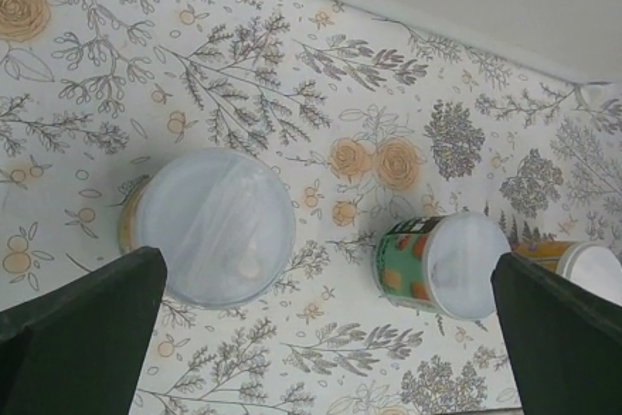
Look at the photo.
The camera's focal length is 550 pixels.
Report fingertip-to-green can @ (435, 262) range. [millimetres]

Approximately 195 mm.

